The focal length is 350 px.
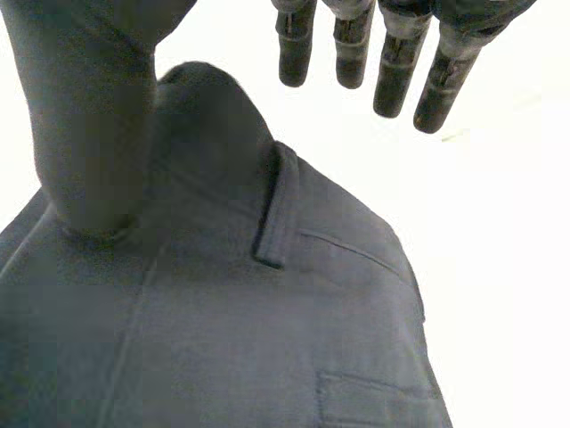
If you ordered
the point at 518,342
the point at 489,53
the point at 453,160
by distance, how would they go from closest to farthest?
the point at 518,342 → the point at 489,53 → the point at 453,160

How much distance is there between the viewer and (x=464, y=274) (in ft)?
1.929

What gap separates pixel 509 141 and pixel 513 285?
1.072 feet

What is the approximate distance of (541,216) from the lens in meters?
0.640

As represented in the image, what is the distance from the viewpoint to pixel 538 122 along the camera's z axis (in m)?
0.732

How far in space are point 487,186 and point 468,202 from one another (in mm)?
49

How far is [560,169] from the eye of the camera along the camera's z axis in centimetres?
65.6

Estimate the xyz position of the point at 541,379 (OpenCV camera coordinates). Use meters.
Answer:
(0.397, 0.257, 0.531)

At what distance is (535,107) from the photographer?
0.751 meters

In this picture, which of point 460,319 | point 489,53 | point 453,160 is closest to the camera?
point 460,319

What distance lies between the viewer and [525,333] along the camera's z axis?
572 mm

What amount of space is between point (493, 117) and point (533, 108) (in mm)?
76

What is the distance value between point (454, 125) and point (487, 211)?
23.6 centimetres

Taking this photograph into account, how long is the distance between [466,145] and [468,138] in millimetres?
20

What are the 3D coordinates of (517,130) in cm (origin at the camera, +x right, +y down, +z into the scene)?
(51.2, -17.5, 75.6)

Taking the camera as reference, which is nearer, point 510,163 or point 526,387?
point 526,387

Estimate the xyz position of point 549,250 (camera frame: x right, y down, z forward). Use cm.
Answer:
(46.6, 6.8, 60.6)

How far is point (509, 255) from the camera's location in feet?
2.119

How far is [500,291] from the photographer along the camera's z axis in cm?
62.8

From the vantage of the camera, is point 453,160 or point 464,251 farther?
point 453,160

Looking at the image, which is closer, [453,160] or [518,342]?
[518,342]

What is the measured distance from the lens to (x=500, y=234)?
0.675 m

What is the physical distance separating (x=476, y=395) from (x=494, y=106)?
2.046 feet
